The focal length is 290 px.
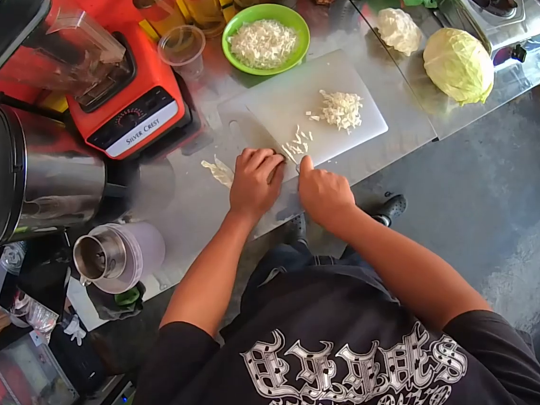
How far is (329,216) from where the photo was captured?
0.464 meters

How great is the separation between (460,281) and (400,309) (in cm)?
9.4

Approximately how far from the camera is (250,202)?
51.5 cm

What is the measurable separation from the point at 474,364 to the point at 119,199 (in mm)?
682

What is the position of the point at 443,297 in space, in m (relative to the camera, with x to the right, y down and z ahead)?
(0.214, 0.117, 0.302)

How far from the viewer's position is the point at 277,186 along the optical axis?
0.551 metres

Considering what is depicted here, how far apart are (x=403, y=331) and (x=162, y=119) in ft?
1.697

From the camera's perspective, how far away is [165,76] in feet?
1.553

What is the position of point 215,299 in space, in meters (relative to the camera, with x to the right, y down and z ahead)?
(-0.085, 0.149, 0.426)

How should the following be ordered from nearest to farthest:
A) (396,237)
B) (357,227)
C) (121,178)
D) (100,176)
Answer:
(396,237), (357,227), (100,176), (121,178)

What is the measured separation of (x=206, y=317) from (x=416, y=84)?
2.125 ft

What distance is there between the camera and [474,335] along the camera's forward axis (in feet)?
0.765

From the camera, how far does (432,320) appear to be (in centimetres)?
31.5

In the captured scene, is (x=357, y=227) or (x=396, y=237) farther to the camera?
(x=357, y=227)

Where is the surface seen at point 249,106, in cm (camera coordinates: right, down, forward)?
(-4.5, -19.8, 57.8)

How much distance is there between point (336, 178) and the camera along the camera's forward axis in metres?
0.498

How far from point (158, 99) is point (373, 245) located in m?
0.428

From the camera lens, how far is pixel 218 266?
45.1 cm

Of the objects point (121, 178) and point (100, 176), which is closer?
point (100, 176)

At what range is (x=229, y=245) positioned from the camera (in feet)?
1.582

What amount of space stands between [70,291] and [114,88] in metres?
0.557

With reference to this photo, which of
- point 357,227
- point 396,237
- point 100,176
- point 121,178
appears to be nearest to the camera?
point 396,237

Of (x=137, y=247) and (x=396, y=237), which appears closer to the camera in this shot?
(x=396, y=237)
